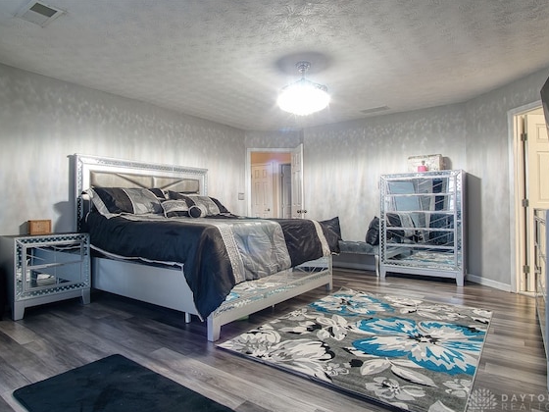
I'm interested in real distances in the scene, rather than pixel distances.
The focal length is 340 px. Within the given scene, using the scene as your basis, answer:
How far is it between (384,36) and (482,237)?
3080 mm

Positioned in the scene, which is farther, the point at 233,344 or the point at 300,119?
the point at 300,119

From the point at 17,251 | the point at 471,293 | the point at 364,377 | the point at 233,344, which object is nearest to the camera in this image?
the point at 364,377

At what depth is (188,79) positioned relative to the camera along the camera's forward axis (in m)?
3.87

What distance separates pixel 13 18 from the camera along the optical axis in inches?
100

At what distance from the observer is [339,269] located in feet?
18.2

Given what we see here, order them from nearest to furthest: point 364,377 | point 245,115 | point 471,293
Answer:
point 364,377
point 471,293
point 245,115

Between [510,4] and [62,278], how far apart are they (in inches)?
180

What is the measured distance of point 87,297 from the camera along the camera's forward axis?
11.6 feet

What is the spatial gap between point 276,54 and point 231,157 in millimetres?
3055

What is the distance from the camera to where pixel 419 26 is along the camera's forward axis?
2794 millimetres

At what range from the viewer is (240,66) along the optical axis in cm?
350

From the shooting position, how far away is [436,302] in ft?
11.8

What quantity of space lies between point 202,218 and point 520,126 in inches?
157

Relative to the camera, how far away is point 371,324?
2873 mm

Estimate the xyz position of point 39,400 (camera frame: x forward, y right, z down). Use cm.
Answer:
(170, -121, 100)

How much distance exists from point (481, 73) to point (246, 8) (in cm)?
284

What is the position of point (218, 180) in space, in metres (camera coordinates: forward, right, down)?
(5.86, -0.99, -0.45)

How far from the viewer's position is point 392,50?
3.21 m

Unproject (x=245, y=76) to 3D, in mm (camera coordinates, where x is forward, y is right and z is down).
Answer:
(3766, -327, -1452)

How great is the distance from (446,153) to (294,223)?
2962 mm

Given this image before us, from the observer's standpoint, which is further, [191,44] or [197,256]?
[191,44]

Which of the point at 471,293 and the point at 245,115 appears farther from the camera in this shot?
the point at 245,115
